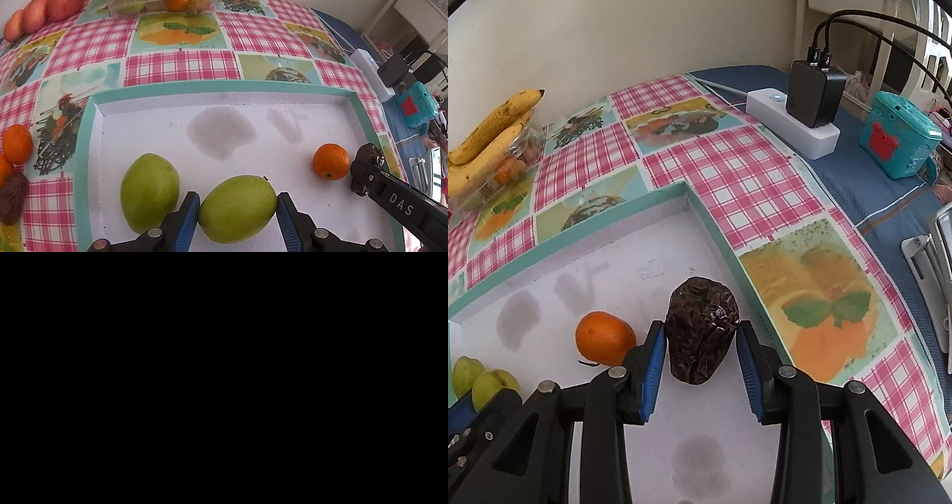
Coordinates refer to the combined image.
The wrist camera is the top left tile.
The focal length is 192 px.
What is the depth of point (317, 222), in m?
0.155
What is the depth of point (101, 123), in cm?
13.7
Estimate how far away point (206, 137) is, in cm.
16.1
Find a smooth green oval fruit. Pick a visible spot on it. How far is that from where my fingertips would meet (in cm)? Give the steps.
Where the fingertips would meet: at (235, 195), depth ≈ 13.1 cm
Smooth green oval fruit: at (237, 209), depth ≈ 9.8 cm
Forward = object depth - fingertip depth = 9.8 - 13.1 = -3.3 cm
Right of the fingertips ≈ 0.1 cm
Down from the fingertips ≈ -0.1 cm
Total distance = √(forward² + right² + down²) = √((-3.3)² + 0.1² + (-0.1)²) = 3.3 cm
